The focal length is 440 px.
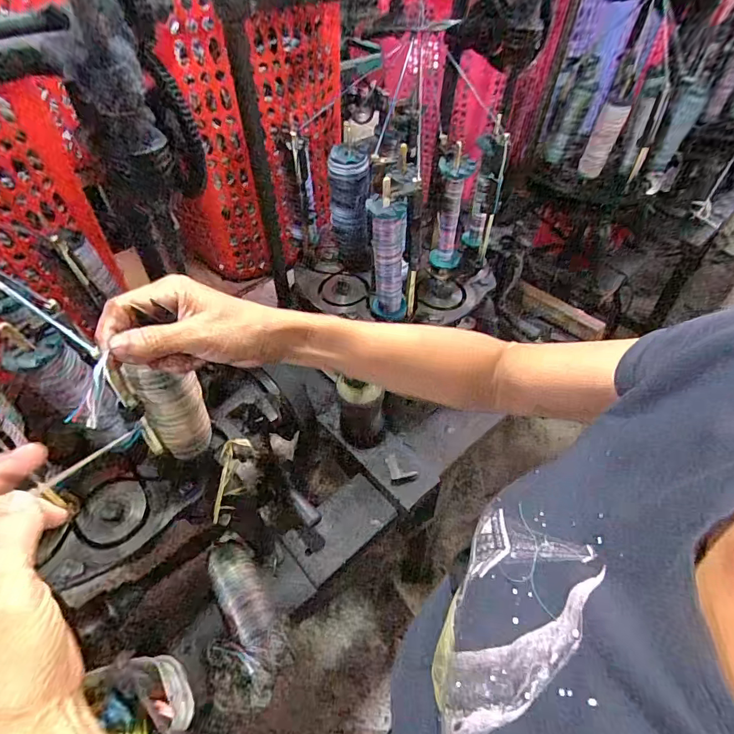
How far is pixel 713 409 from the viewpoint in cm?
22.5

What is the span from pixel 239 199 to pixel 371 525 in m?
0.574

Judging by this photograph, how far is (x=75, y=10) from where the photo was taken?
27.8 cm

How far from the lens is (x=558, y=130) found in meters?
0.880

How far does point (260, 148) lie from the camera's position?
696 mm

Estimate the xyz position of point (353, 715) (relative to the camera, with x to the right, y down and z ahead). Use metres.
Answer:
(-0.031, 0.786, 0.991)

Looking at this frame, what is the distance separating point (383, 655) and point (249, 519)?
2.199ft

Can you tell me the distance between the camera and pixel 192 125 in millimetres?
356

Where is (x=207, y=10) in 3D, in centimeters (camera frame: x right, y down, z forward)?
(-20.2, -45.0, 55.5)

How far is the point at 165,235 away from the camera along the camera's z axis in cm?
78.7

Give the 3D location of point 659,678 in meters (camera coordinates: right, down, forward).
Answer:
(0.116, 0.124, 0.175)

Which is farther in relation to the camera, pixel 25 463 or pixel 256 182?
pixel 256 182

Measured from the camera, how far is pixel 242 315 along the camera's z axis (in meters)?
0.300

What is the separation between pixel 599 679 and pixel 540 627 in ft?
0.139

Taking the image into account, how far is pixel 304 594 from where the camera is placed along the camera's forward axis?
58.1cm

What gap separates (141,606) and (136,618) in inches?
0.57

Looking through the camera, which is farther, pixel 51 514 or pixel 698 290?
pixel 698 290

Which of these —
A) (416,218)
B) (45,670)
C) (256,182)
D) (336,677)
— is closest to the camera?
(45,670)

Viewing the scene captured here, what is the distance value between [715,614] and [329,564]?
502mm

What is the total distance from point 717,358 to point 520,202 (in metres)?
0.783

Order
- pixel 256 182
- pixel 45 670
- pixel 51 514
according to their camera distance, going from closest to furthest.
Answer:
pixel 45 670
pixel 51 514
pixel 256 182

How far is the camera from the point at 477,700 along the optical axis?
0.234 meters

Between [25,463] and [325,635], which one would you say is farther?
[325,635]
